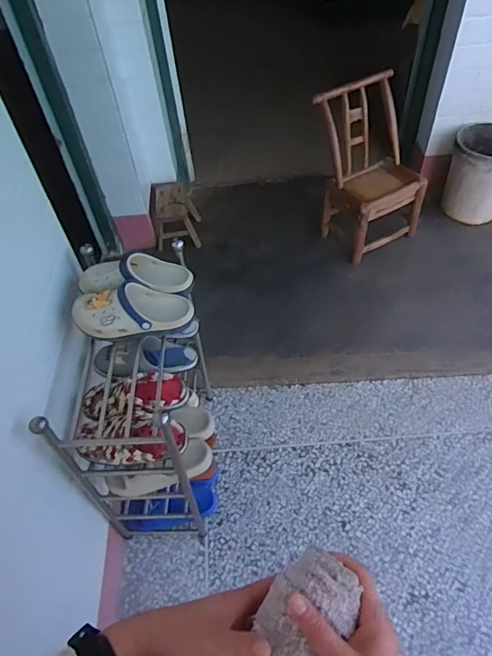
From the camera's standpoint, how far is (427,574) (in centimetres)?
134.9

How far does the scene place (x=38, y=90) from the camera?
1.540 metres

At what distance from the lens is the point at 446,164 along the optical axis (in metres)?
2.366

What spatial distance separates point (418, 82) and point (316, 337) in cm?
145.0

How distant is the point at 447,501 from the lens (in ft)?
4.831

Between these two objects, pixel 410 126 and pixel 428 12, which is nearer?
pixel 428 12

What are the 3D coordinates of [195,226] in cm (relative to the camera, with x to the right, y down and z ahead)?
(-26.9, -54.2, 242.9)

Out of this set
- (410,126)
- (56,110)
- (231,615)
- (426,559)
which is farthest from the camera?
(410,126)

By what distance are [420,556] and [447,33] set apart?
214.8 centimetres

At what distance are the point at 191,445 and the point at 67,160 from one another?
1285mm

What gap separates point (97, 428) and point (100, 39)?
1.379 metres

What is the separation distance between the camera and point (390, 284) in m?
2.186

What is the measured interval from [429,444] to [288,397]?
0.519 m

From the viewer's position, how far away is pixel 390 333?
1966mm

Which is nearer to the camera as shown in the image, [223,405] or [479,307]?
[223,405]

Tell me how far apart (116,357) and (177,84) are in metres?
1.663

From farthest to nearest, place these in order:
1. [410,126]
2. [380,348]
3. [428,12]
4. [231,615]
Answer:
1. [410,126]
2. [428,12]
3. [380,348]
4. [231,615]

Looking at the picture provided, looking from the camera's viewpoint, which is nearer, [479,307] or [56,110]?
[56,110]

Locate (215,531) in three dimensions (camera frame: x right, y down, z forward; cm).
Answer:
(-9.7, 64.5, 144.4)

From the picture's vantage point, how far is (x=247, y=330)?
1976 mm

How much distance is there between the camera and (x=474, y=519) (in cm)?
143.8

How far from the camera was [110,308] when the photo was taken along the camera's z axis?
102.6 cm

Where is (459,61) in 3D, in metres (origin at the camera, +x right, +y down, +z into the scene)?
(0.952, -1.189, 2.038)
